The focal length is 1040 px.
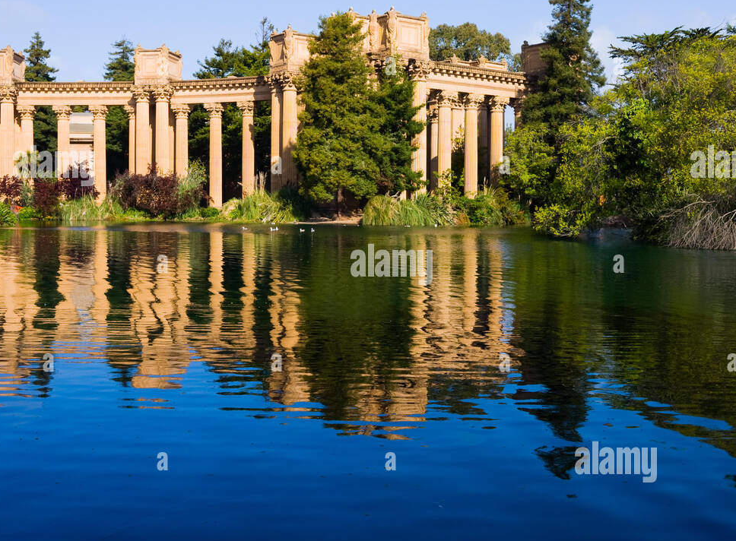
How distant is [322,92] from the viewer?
6669 centimetres

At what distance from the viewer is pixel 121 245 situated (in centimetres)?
4178

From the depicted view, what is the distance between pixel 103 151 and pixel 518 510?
74555 mm

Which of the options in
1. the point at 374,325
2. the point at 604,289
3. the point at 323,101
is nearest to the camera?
the point at 374,325

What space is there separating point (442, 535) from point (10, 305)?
15.3m

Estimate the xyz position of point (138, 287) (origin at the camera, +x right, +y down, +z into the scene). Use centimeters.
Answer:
(-539, 40, 2444)

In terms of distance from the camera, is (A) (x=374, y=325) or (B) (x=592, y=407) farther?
(A) (x=374, y=325)

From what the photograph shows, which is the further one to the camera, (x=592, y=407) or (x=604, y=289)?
(x=604, y=289)

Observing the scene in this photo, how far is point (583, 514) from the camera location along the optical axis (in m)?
7.64

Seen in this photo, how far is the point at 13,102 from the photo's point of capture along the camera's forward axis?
79529 mm

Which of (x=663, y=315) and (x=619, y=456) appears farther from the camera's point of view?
(x=663, y=315)

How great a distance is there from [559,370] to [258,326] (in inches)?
242

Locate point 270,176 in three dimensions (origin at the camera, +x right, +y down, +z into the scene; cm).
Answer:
(-713, -685, 7610)

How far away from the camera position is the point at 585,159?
160 ft

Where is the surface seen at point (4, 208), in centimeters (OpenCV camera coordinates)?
(-2261, -384, 6511)

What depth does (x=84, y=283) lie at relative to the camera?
83.4 ft

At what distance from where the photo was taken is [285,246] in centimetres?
4223

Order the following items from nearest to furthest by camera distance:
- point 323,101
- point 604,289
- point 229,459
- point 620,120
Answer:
point 229,459, point 604,289, point 620,120, point 323,101

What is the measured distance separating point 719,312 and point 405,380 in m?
9.75

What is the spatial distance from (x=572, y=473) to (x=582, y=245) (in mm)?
37567

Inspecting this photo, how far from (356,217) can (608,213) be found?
79.3 ft

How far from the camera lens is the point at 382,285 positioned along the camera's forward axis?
84.2 ft

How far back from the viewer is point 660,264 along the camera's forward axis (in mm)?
33219
